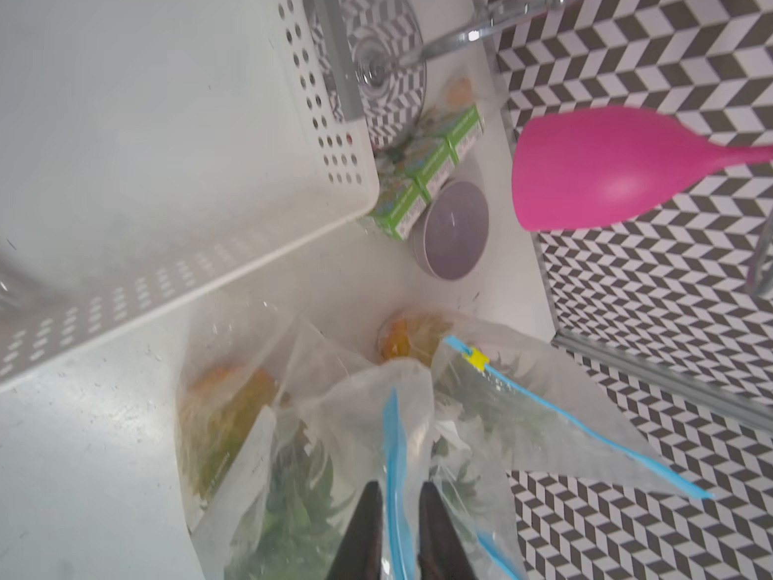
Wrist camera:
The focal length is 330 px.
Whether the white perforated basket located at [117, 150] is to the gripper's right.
Nope.
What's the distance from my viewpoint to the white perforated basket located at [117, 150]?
9.8 inches.
